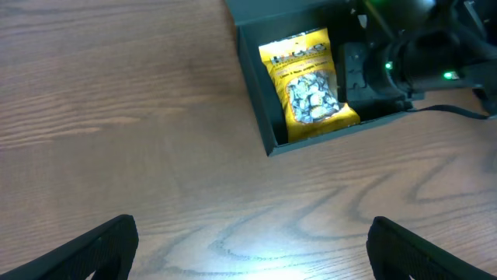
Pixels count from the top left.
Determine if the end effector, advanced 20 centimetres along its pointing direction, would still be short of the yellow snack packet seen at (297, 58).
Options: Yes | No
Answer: Yes
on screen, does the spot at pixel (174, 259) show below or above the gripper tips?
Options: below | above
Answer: below
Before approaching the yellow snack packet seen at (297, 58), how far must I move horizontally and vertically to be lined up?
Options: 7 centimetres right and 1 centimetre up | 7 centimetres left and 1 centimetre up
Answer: 7 centimetres right and 1 centimetre up
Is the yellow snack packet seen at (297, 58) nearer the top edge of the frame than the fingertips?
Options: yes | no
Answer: yes
